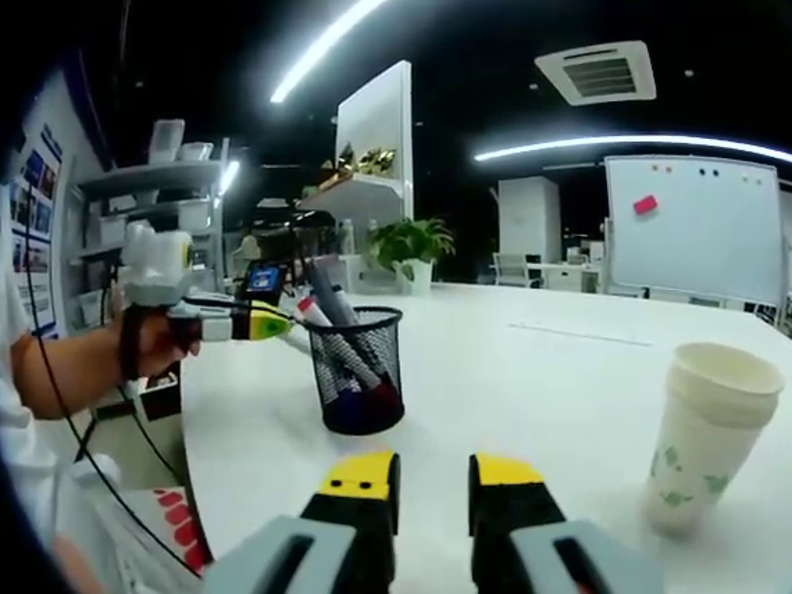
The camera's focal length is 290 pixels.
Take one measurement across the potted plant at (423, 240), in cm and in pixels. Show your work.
Physical size ≈ 28.5 cm
Endpoints: (392, 269), (444, 223)
Size in the image = sqrt((444 - 392)^2 + (269 - 223)^2) = 69 px
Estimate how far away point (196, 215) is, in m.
1.63
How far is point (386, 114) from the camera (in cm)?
137.0
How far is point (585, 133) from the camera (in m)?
3.11
